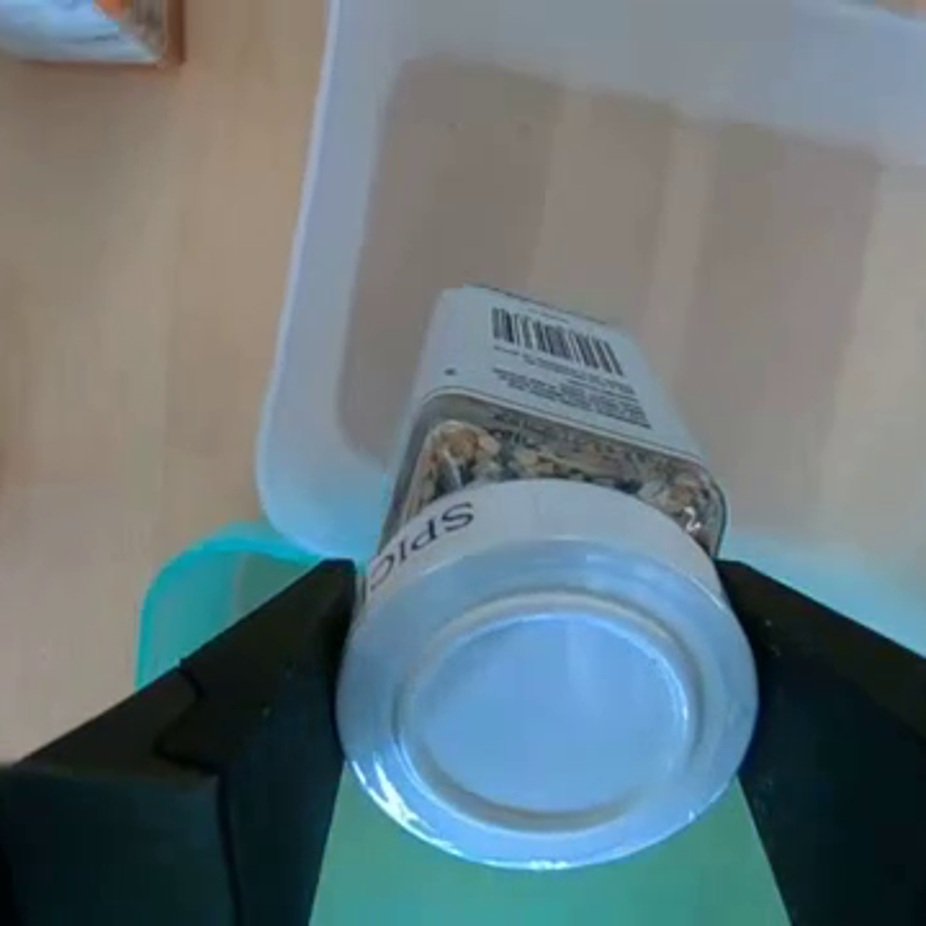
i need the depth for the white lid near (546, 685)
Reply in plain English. Looking through the camera, the white lid near (546, 685) is about 8.6 cm away.
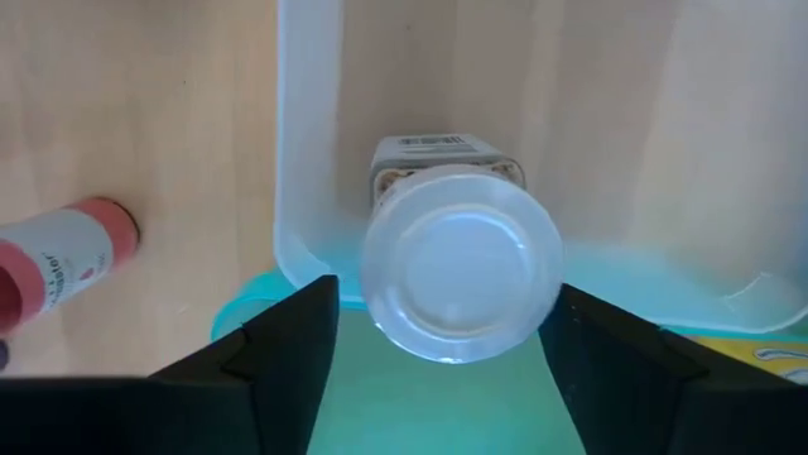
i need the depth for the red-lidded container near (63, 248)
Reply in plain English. Looking through the camera, the red-lidded container near (63, 248) is about 15.5 cm away.
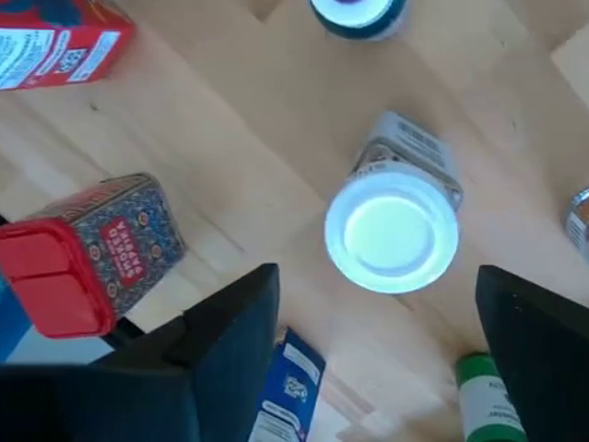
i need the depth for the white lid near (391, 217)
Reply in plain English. Looking through the camera, the white lid near (391, 217) is about 13.3 cm away.
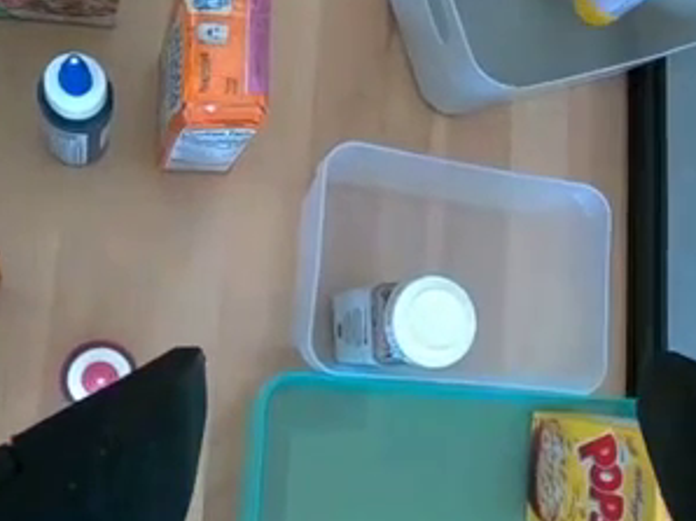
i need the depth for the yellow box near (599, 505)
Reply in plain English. Looking through the camera, the yellow box near (599, 505) is about 42.7 cm away.
